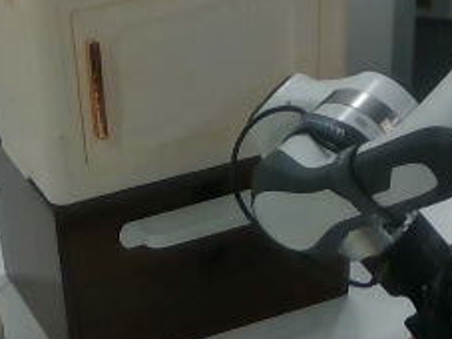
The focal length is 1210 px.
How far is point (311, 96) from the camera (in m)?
1.100
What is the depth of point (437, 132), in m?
0.881
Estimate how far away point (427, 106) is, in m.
0.896
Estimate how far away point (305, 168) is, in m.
1.011
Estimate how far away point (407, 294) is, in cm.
117.1
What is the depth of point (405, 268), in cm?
115.8
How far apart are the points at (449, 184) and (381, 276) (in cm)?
28.7
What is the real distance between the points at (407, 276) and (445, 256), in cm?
4.2
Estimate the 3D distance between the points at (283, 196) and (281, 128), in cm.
13.1
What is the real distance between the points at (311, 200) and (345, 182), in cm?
4.6
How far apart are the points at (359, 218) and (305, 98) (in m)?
0.170
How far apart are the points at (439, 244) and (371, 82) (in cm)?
19.3
